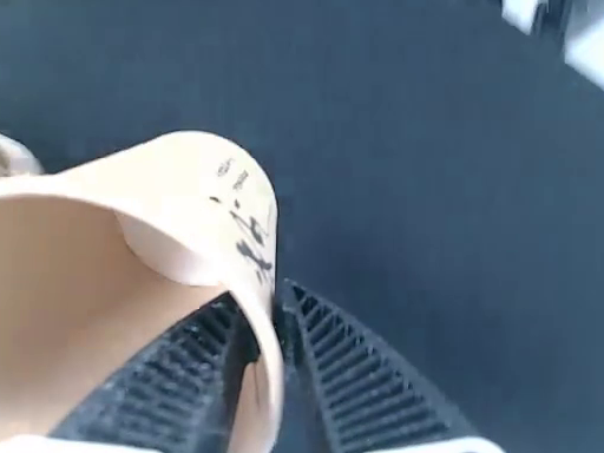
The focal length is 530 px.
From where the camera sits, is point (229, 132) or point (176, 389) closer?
point (176, 389)

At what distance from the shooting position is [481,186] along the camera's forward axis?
1.347ft

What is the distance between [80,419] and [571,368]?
40.3 cm

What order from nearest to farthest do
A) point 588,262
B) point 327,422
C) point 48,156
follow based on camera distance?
point 327,422 → point 48,156 → point 588,262

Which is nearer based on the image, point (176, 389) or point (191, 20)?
point (176, 389)

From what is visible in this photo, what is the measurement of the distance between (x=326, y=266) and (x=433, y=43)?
0.209m

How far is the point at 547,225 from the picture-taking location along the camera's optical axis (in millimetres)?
421

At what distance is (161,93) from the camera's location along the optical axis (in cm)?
36.0

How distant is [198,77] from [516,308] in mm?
288

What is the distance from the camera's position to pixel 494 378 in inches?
15.11

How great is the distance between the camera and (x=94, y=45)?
1.168 feet

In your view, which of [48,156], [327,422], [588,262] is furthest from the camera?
[588,262]

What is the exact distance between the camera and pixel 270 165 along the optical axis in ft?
1.198

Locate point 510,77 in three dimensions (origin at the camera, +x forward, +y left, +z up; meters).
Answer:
(0.441, -0.176, 0.126)

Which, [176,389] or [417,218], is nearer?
[176,389]

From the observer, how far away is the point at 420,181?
1.302 feet

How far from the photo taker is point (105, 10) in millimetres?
363

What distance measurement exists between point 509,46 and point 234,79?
0.793 ft

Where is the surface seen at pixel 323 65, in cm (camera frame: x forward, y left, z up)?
(39.7, -1.6, 12.1)

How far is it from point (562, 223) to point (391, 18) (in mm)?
216

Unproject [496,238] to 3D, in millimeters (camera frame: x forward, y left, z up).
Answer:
(405, -150, -10)

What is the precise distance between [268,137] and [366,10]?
0.143m

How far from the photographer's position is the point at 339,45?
405 millimetres
